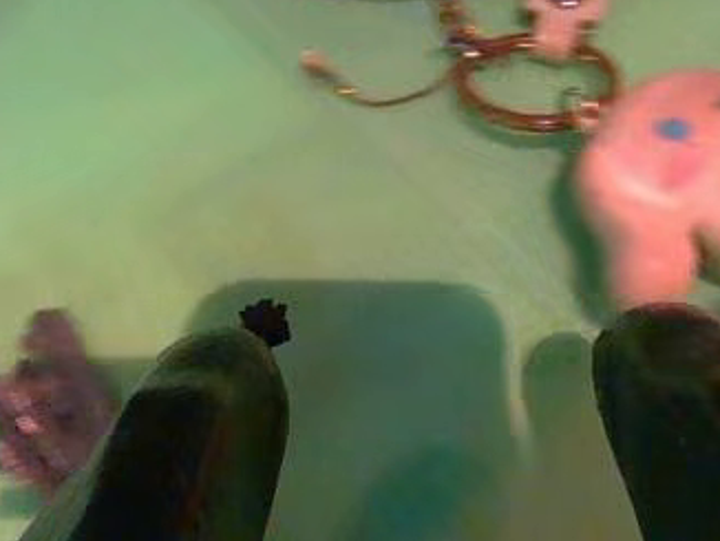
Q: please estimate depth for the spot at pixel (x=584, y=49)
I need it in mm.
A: It's 159mm away.
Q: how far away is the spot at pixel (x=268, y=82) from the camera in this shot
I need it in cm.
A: Estimated at 16.9cm.
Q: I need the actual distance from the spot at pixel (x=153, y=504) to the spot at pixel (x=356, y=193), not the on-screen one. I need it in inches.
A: approx 3.7in
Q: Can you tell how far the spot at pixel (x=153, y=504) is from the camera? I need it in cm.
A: The spot at pixel (x=153, y=504) sits about 6.9cm away.
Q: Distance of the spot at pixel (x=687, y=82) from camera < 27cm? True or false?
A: true
